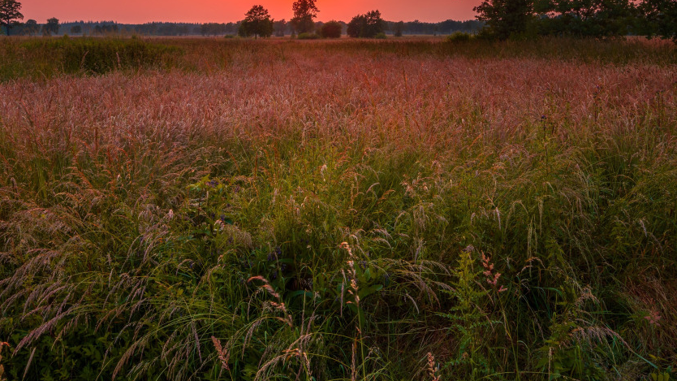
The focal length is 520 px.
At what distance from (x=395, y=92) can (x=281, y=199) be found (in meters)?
4.97

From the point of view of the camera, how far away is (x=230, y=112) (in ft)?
20.0

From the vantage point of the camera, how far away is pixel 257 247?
11.0 feet

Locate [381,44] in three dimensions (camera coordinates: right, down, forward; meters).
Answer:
(2.24, -8.62, 29.80)

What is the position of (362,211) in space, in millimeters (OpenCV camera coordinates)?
(136, 122, 3802)

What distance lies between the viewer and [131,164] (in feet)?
13.8

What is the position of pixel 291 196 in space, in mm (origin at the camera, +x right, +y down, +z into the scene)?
(-354, 16, 3637)

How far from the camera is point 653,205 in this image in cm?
392

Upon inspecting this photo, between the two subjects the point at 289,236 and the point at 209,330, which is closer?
the point at 209,330

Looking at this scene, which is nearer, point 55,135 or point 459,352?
point 459,352

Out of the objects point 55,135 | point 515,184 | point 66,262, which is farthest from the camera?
point 55,135

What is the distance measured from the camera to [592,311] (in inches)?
130

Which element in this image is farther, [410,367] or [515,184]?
[515,184]

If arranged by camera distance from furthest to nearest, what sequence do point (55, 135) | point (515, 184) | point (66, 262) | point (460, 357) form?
point (55, 135)
point (515, 184)
point (66, 262)
point (460, 357)

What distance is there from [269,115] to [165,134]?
4.46ft

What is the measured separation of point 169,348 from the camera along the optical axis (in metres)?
2.95

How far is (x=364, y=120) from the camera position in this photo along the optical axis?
596 centimetres

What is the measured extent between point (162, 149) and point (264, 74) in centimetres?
796

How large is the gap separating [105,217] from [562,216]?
3186mm

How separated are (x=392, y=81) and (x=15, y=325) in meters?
8.11

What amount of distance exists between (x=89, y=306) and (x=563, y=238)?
306 cm

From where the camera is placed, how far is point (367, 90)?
8.51 metres

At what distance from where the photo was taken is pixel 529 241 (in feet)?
11.2
